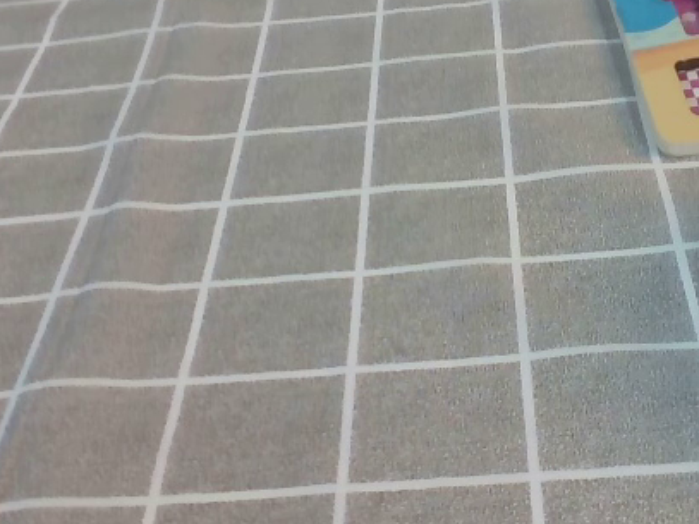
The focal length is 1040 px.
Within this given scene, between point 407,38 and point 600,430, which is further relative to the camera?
point 407,38

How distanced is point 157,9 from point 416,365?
0.917 ft

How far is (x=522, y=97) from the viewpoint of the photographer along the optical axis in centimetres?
39.8

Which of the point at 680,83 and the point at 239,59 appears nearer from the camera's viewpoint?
the point at 680,83

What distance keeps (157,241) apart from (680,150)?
0.184 metres

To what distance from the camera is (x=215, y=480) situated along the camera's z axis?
0.288 m

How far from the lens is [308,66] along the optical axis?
1.462 feet

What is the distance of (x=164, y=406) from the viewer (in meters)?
0.313

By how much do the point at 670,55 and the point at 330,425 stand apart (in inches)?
7.77

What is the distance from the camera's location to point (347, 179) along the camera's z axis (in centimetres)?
38.1

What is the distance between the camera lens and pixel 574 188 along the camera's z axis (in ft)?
1.153

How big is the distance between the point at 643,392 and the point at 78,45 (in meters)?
0.328

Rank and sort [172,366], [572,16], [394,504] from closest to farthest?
[394,504]
[172,366]
[572,16]

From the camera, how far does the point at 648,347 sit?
29.1 cm

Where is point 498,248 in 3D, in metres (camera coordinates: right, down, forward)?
(0.048, -0.004, 0.336)

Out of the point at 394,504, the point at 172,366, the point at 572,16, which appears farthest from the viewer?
the point at 572,16

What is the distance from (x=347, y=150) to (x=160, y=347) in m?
0.110

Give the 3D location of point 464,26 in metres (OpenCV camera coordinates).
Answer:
(0.050, -0.102, 0.447)

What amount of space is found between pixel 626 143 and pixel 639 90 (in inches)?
1.02

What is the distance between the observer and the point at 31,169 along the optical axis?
16.76 inches

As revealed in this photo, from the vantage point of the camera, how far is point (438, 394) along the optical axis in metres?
0.295

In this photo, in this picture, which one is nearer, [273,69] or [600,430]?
[600,430]

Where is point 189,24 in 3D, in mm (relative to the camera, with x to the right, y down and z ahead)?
(-74, -110, 491)
